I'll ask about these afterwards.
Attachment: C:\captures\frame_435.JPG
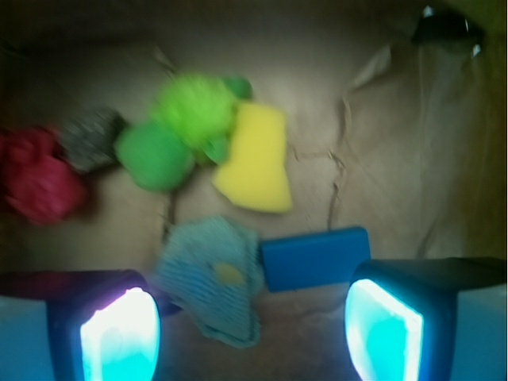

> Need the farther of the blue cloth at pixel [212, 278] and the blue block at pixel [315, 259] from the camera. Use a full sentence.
Ranking the blue cloth at pixel [212, 278] and the blue block at pixel [315, 259] by depth, the farther comes out as the blue block.
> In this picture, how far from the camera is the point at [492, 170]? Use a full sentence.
The point at [492, 170] lies at roughly 127 mm from the camera.
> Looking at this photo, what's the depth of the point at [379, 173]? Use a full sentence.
Along the camera's viewing axis, the point at [379, 173] is 158 mm out.
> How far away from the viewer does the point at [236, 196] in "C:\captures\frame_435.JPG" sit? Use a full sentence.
Judging by eye, the point at [236, 196] in "C:\captures\frame_435.JPG" is 133 mm from the camera.
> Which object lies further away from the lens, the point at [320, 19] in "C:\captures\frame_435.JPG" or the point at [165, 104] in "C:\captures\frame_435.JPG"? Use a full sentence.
Between the point at [165, 104] in "C:\captures\frame_435.JPG" and the point at [320, 19] in "C:\captures\frame_435.JPG", the one that lies farther from the camera is the point at [320, 19] in "C:\captures\frame_435.JPG".
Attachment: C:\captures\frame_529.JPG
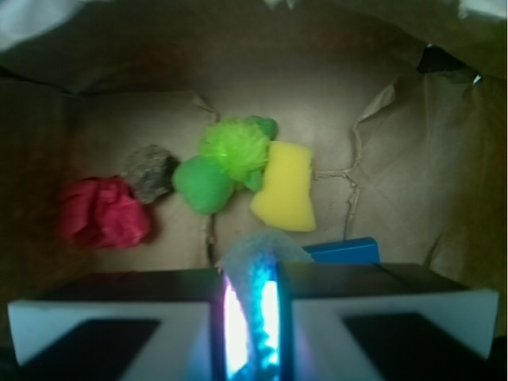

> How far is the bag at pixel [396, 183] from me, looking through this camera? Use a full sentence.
The range from the camera to the bag at pixel [396, 183] is 178 mm.
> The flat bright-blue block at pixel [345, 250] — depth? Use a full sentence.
Measured from the camera, the flat bright-blue block at pixel [345, 250] is 174 mm away.
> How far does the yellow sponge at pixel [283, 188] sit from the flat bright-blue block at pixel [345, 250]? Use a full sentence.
The estimated distance from the yellow sponge at pixel [283, 188] to the flat bright-blue block at pixel [345, 250] is 62 mm.
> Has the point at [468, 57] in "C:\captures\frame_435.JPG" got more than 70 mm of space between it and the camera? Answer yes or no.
Yes
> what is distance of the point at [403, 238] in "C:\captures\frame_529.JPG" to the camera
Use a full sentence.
Measured from the camera, the point at [403, 238] in "C:\captures\frame_529.JPG" is 182 mm away.
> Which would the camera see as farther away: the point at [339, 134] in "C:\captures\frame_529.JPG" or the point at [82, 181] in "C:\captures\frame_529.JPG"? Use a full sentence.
When the point at [339, 134] in "C:\captures\frame_529.JPG" and the point at [82, 181] in "C:\captures\frame_529.JPG" are compared by camera distance, the farther is the point at [339, 134] in "C:\captures\frame_529.JPG".
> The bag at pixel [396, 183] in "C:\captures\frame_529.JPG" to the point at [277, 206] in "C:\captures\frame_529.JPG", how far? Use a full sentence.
The 3D distance between the bag at pixel [396, 183] in "C:\captures\frame_529.JPG" and the point at [277, 206] in "C:\captures\frame_529.JPG" comes to 89 mm.
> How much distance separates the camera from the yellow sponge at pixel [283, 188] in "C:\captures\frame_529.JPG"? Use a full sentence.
The camera's distance to the yellow sponge at pixel [283, 188] in "C:\captures\frame_529.JPG" comes out to 160 mm.
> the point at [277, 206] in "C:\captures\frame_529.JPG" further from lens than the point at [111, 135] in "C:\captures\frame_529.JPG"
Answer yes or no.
No
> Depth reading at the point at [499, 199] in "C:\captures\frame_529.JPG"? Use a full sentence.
From where the picture was taken, the point at [499, 199] in "C:\captures\frame_529.JPG" is about 139 mm away.
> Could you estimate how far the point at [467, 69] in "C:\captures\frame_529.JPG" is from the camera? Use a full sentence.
The distance between the lens and the point at [467, 69] in "C:\captures\frame_529.JPG" is 143 mm.
